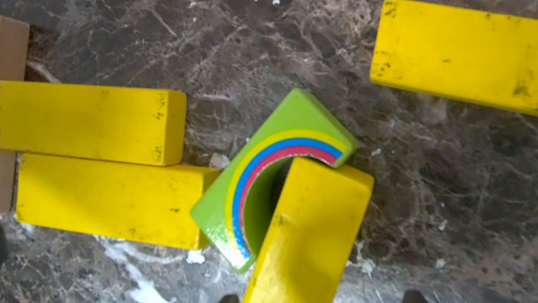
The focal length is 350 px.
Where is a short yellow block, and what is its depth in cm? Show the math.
Location: (308, 251)
Endpoints: (264, 239), (344, 269)
Apparent span = √((344 - 264)² + (269 - 239)²) = 85 px
Real span ≈ 2.9 cm
Depth = focal length · real span / apparent span = 350 · 2.9 / 85 = 11.9 cm
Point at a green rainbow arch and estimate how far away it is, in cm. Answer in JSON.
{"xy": [272, 138], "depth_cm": 12.1}
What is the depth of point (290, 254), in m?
0.119
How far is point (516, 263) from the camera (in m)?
0.130
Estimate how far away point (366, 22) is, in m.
0.144
